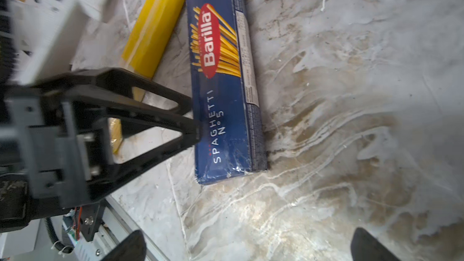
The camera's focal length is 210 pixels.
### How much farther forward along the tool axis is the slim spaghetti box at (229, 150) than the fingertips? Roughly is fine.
10 cm

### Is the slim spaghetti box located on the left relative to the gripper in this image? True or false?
true

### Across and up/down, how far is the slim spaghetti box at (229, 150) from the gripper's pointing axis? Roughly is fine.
left by 2 cm and down by 2 cm

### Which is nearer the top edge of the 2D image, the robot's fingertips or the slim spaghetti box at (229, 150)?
the slim spaghetti box at (229, 150)

